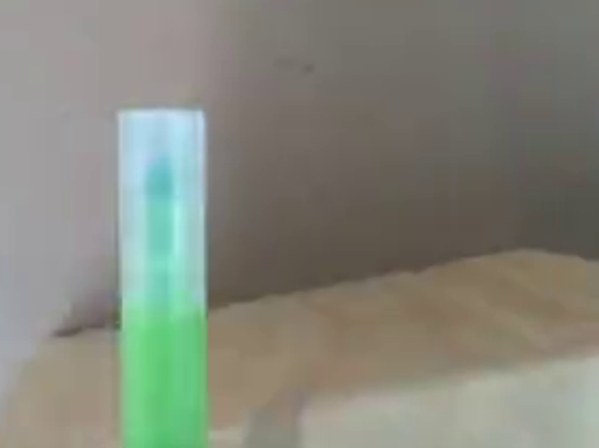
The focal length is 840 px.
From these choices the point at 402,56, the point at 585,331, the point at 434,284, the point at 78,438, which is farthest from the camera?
the point at 402,56

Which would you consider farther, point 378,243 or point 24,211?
point 378,243

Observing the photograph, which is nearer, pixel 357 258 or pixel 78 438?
pixel 78 438

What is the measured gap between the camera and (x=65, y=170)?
420mm

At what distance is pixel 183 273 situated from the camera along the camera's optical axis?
0.479ft

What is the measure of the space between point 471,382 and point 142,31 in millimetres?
264

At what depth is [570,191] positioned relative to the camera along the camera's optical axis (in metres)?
0.457

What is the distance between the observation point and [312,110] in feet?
1.432

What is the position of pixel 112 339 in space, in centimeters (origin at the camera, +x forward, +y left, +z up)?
(38.3, 8.8, -5.4)

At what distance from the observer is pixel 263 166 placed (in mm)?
434

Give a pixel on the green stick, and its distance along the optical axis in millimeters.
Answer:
(159,331), 144 millimeters

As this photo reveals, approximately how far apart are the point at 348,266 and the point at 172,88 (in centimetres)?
13.0

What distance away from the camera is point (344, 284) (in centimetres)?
44.0

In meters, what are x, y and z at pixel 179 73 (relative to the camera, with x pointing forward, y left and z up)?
(0.426, 0.062, 0.077)

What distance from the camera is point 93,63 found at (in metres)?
0.420

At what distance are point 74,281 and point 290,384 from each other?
200 mm

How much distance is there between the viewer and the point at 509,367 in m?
0.247

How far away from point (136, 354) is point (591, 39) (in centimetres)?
37.8
